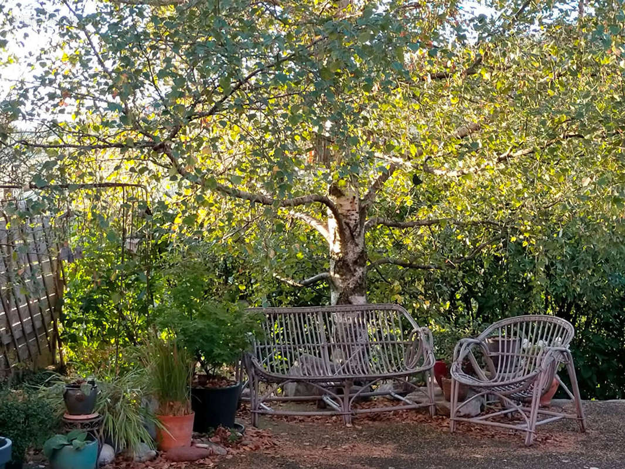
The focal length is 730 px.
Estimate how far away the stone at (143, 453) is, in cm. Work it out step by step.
Edges: (133, 453), (156, 453)
Real size ≈ 12.6 cm
Size in pixels = 156 − 133 = 23 px
Depth = focal length × real size / size in pixels = 730 × 12.6 / 23 = 399.9 cm
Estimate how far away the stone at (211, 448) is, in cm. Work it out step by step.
Edges: (193, 444), (227, 450)
Real size ≈ 19.7 cm
Size in pixels = √((227 − 193)² + (450 − 444)²) = 35 px
Depth = focal length × real size / size in pixels = 730 × 19.7 / 35 = 410.9 cm
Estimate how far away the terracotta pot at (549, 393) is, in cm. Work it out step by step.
Edges: (556, 378), (542, 406)
Real size ≈ 23.6 cm
Size in pixels = √((556 − 542)² + (406 − 378)²) = 31 px
Depth = focal length × real size / size in pixels = 730 × 23.6 / 31 = 555.7 cm
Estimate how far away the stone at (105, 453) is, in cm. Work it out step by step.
Edges: (106, 443), (106, 465)
Real size ≈ 11.6 cm
Size in pixels = 465 − 443 = 22 px
Depth = focal length × real size / size in pixels = 730 × 11.6 / 22 = 384.9 cm
